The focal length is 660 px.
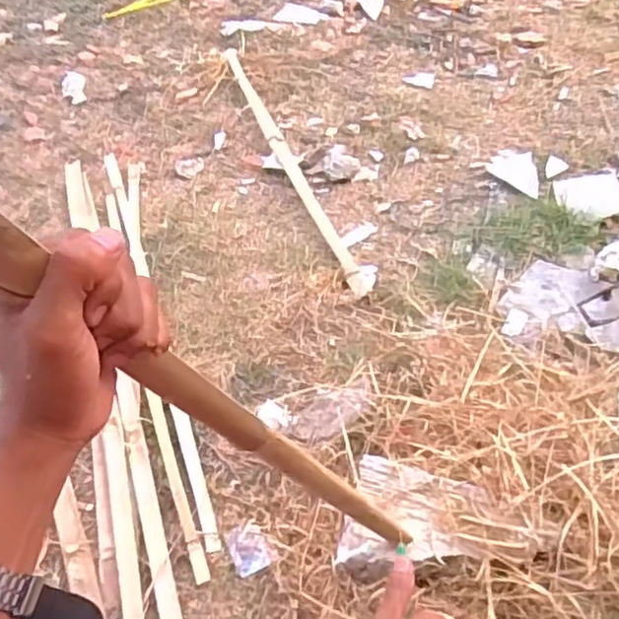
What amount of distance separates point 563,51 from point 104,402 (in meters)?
1.43

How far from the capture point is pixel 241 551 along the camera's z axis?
782 millimetres

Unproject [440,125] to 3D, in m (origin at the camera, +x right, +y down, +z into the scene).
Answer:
(0.255, -0.360, 1.303)

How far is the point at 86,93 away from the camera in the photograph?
4.904 ft

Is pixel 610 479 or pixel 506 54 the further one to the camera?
pixel 506 54

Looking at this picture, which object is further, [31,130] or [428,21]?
[428,21]

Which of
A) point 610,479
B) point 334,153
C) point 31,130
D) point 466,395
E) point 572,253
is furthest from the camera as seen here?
point 31,130

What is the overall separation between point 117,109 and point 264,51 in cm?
35.9

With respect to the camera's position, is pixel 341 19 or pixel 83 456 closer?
pixel 83 456

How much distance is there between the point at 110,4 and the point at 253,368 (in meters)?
1.25

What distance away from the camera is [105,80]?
5.009ft

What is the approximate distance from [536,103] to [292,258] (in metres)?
0.63

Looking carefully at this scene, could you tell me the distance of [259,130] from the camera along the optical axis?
4.398 ft

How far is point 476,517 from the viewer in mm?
716

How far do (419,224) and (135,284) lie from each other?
0.87 m

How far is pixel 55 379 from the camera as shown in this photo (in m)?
0.28

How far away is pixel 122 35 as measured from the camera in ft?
5.37

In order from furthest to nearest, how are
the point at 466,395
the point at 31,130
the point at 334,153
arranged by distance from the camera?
1. the point at 31,130
2. the point at 334,153
3. the point at 466,395

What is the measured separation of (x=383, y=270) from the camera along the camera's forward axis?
106.0 centimetres

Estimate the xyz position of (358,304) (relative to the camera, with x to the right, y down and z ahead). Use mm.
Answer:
(75, -8, 1018)

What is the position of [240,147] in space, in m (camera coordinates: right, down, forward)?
(-0.139, -0.324, 1.329)

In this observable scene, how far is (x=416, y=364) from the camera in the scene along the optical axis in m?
0.91

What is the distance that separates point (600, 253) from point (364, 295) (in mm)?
366
